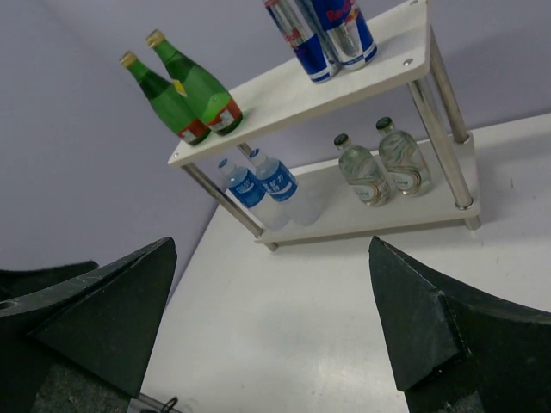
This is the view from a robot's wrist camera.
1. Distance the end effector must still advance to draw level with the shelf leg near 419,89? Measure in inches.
Approx. 11.6 inches
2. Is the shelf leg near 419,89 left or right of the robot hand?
Right
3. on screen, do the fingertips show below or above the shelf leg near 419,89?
Below
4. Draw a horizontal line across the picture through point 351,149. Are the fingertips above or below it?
Below
